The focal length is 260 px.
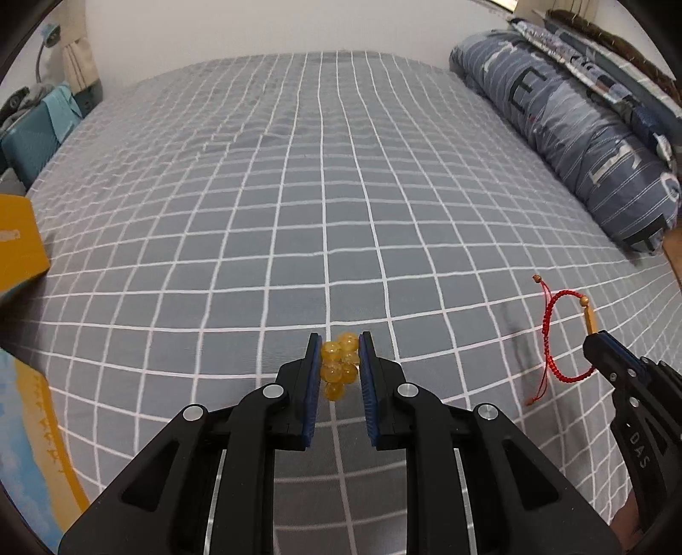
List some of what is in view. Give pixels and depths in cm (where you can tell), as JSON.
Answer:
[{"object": "yellow box", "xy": [19, 243]}, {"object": "amber beads", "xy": [339, 363], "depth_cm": 10.9}, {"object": "sheet", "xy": [298, 192], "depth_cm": 29.0}]

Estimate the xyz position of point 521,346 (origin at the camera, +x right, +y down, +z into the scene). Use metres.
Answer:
(0.165, 0.060, 0.189)

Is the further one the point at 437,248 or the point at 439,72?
the point at 439,72

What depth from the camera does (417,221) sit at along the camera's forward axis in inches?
10.84

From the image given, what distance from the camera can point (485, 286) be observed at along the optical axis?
0.226m

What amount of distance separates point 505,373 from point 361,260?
6.37 inches

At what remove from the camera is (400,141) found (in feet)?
1.324

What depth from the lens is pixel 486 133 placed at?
1.613 ft

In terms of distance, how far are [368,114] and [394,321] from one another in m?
0.450

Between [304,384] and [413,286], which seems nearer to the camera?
[304,384]

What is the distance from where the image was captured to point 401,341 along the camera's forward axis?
19.1 cm

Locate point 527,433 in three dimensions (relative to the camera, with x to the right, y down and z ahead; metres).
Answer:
(0.153, 0.124, 0.144)

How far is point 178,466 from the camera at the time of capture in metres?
0.041

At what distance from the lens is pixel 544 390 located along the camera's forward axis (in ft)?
0.539

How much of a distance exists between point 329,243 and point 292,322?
0.087m

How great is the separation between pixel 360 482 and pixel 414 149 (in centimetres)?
44.9

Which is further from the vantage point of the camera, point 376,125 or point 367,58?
point 367,58

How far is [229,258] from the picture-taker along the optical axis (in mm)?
226
